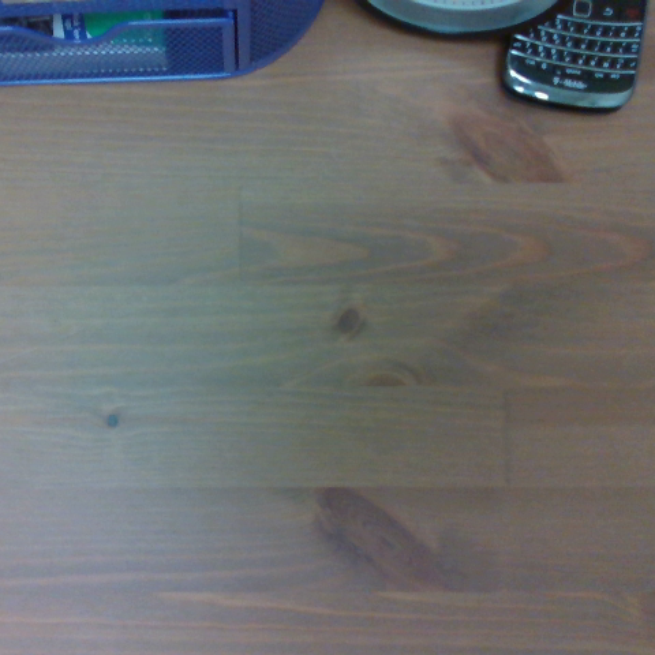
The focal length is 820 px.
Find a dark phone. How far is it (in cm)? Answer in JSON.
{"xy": [577, 56], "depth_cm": 32.8}
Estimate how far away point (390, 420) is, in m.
0.328
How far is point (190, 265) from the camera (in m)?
0.335
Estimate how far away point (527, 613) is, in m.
0.321
